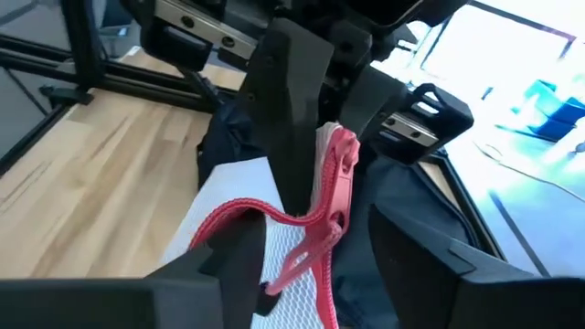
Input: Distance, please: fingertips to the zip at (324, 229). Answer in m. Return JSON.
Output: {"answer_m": 0.014}
